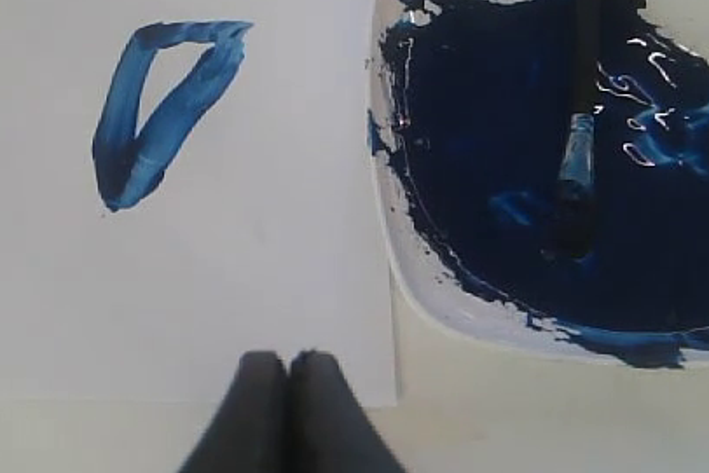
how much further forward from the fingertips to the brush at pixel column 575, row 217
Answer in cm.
27.4 centimetres from the fingertips.
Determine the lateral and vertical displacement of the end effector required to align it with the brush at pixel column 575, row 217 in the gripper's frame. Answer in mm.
Move 140 millimetres to the right and 84 millimetres down.
